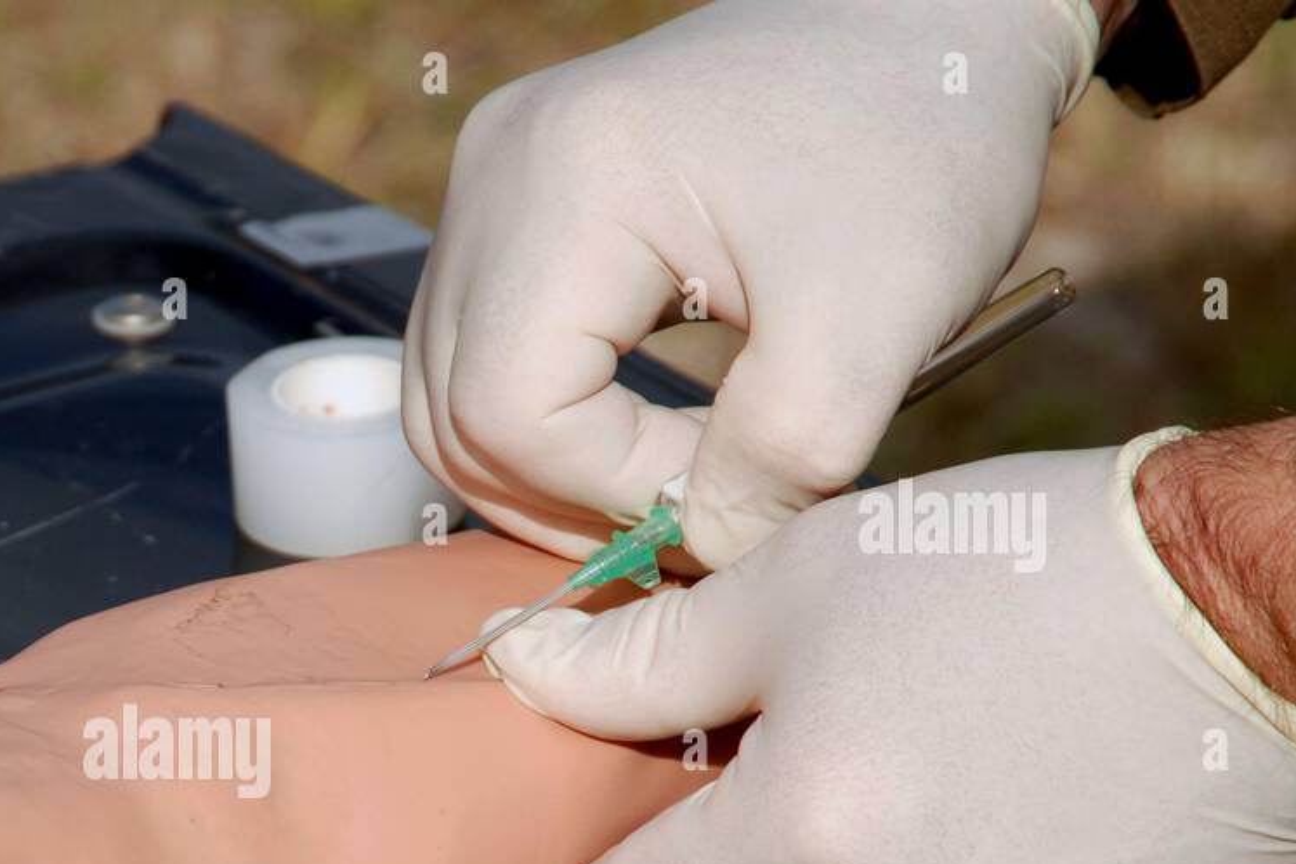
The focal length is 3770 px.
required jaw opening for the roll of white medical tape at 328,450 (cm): 5.4
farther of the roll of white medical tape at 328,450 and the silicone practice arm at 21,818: roll of white medical tape
